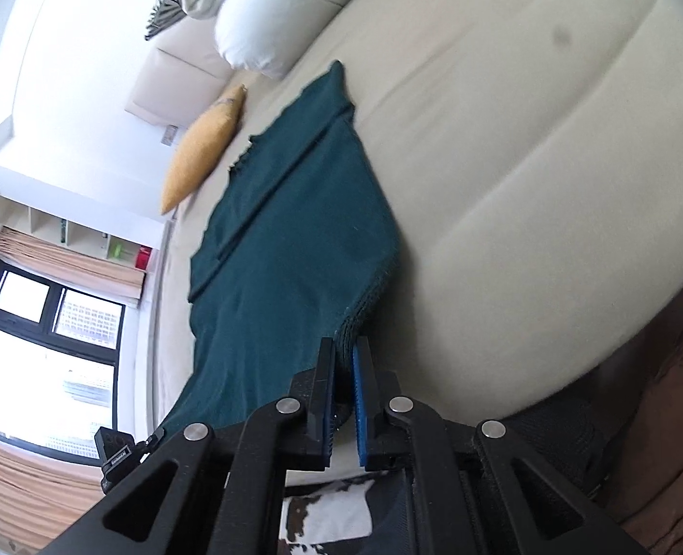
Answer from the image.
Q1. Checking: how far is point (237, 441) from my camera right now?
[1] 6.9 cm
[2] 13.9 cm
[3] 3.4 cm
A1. [1]

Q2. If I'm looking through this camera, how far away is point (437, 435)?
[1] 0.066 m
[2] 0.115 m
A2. [1]

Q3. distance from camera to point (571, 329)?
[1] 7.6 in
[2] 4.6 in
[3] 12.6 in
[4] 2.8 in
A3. [2]

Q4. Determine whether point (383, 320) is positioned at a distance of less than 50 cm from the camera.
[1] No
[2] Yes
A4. [2]

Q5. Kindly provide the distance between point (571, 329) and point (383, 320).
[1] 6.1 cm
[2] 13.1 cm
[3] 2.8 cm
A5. [2]

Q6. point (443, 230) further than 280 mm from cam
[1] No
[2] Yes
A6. [1]

